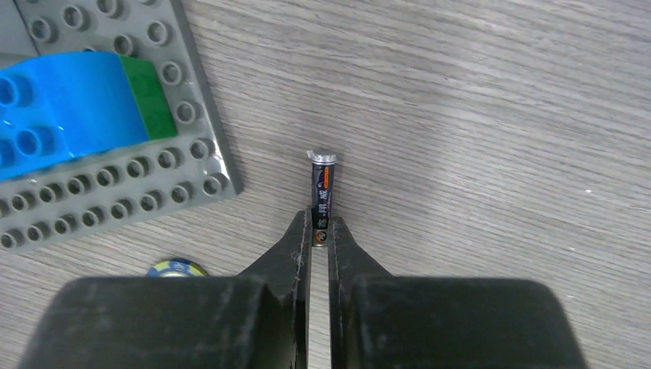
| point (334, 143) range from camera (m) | 0.144 |
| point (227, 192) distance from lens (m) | 0.146 |
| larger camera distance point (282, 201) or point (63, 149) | point (282, 201) |
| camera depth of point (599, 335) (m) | 0.151 |
